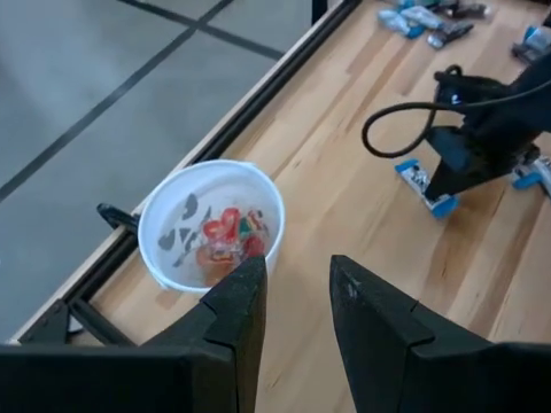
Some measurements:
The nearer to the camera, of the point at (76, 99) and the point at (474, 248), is the point at (474, 248).
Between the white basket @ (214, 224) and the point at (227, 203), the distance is 1.2in.
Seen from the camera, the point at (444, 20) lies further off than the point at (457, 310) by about 10.2in.
